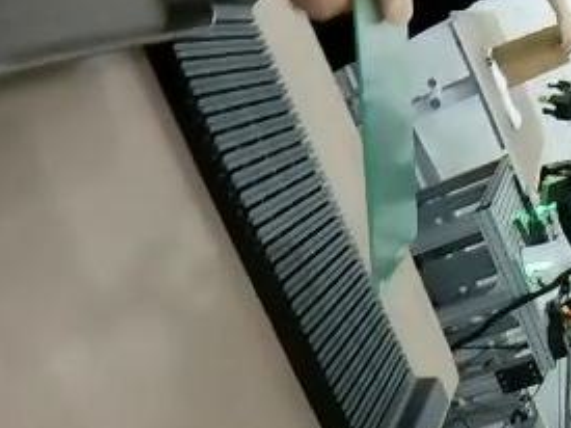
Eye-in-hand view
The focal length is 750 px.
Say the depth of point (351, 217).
Estimated at 80.2 centimetres.

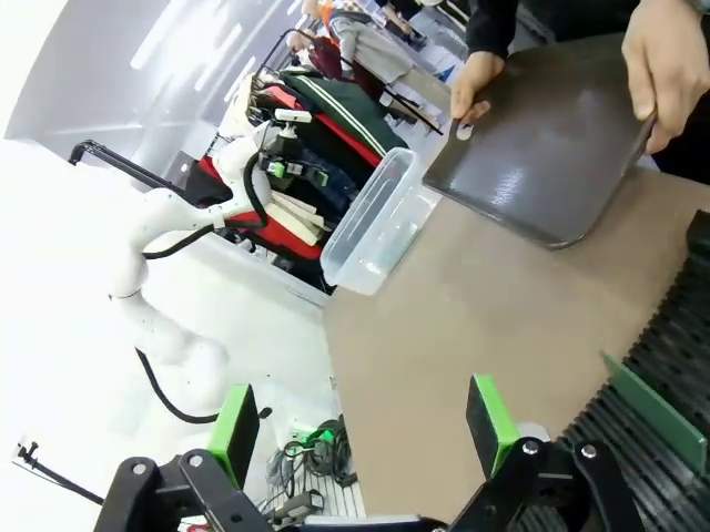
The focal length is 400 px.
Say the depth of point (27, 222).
Estimated at 151.3 centimetres.

